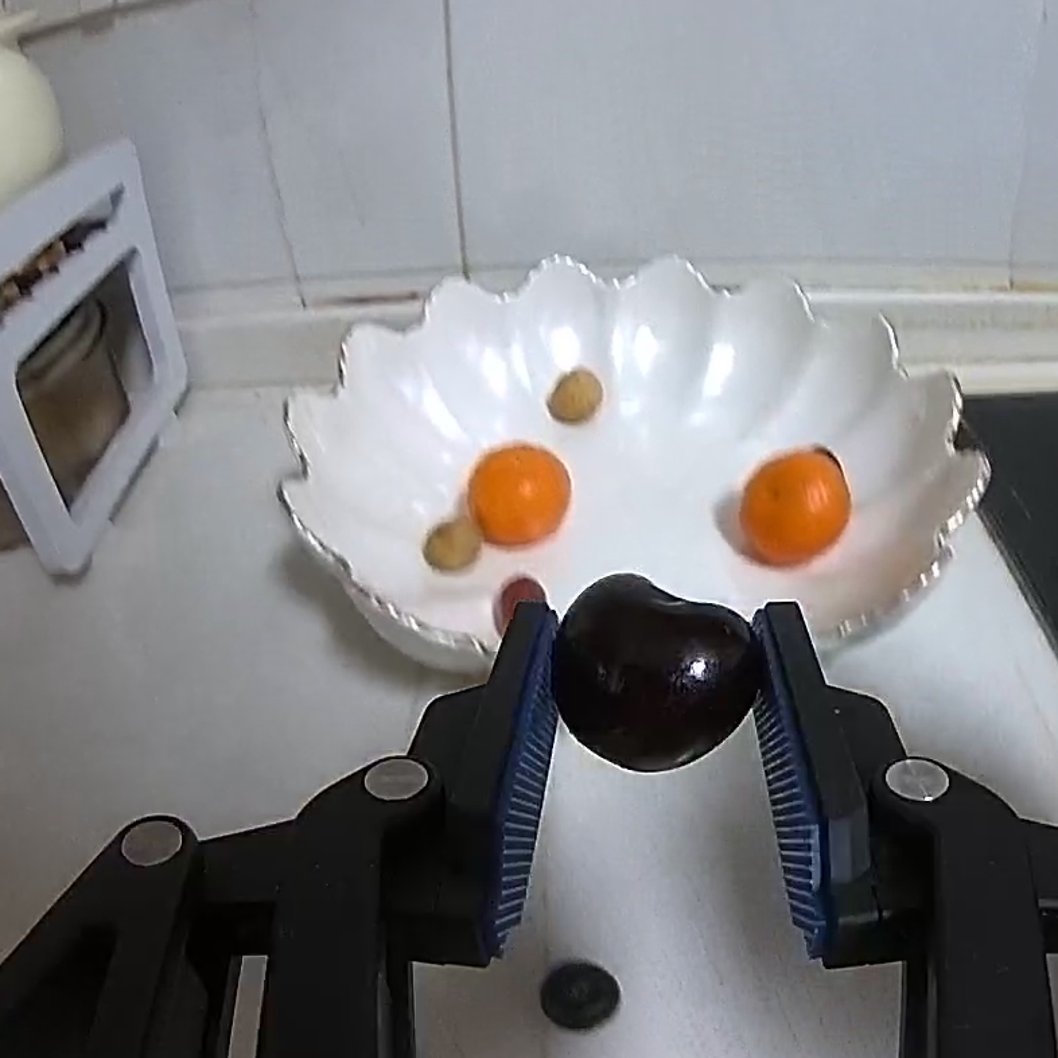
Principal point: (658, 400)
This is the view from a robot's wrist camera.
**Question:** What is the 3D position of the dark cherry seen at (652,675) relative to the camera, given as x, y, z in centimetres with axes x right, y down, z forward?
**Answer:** (0.0, 3.5, 10.6)

